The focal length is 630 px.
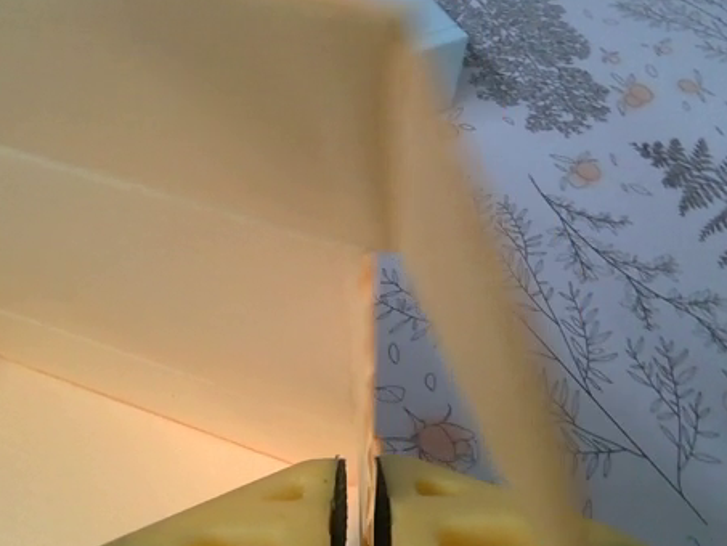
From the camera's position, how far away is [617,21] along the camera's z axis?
0.317 metres

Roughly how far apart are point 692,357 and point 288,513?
0.191 metres

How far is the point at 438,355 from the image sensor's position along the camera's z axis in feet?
0.711

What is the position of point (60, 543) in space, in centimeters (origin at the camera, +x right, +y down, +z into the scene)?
(-8.3, 7.4, 17.0)

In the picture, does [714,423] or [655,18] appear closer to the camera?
[714,423]

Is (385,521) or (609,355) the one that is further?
(609,355)

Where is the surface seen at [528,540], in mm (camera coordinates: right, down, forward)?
(18, 29, 70)

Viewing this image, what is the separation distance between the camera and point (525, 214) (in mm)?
250

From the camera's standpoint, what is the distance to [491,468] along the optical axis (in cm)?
19.7

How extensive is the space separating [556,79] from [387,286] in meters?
0.141

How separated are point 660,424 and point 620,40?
0.647 ft

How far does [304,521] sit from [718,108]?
293mm

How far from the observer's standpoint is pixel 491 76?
0.293 m

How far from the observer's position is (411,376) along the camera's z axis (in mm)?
212

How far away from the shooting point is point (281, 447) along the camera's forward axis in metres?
0.173

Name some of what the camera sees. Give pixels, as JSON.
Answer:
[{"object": "paper box wall", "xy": [124, 185]}]

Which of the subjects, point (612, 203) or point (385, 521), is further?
point (612, 203)

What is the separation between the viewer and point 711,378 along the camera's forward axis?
0.216 meters
